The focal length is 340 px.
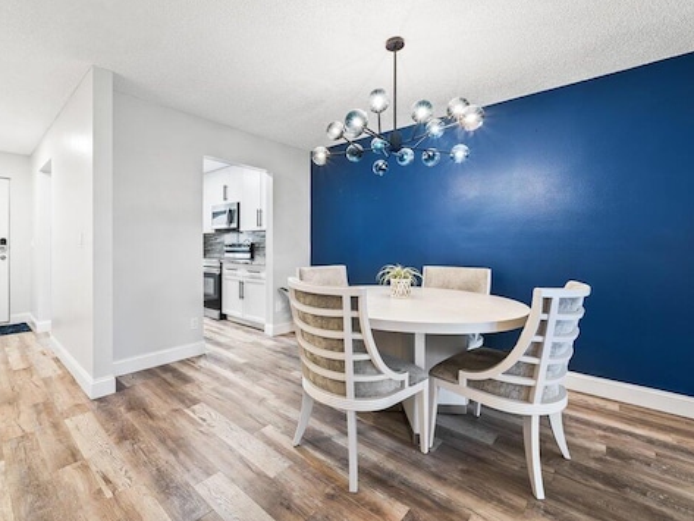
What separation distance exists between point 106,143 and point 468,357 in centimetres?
290

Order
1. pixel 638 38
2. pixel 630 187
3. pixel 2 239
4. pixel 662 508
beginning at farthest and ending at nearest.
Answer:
pixel 2 239 > pixel 630 187 > pixel 638 38 > pixel 662 508

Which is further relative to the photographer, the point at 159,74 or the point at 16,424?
the point at 159,74

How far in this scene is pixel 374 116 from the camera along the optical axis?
3676 mm

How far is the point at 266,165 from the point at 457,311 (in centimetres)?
298

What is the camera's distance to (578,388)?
2.95m

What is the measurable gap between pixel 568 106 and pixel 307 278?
256 cm

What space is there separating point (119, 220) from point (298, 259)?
229cm

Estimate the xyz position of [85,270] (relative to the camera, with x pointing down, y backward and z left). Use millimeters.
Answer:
(78, -2423, 2042)

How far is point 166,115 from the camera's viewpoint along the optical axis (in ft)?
9.70

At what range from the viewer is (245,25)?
6.27ft

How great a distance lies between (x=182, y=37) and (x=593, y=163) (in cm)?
313

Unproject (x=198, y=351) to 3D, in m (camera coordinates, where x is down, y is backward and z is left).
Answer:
(0.91, -3.32, 1.53)

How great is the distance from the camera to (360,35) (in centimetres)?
208

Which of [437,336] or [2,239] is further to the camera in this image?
[2,239]

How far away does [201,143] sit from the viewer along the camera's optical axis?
3271 mm

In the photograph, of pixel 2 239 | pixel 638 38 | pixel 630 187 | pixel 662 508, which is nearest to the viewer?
pixel 662 508

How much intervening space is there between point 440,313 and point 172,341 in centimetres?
254

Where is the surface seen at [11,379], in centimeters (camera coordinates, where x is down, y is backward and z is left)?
(98, -255, 279)

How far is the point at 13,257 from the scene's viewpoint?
425 centimetres

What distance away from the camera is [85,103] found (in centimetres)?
238

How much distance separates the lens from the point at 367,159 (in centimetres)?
406

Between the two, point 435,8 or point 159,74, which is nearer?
point 435,8
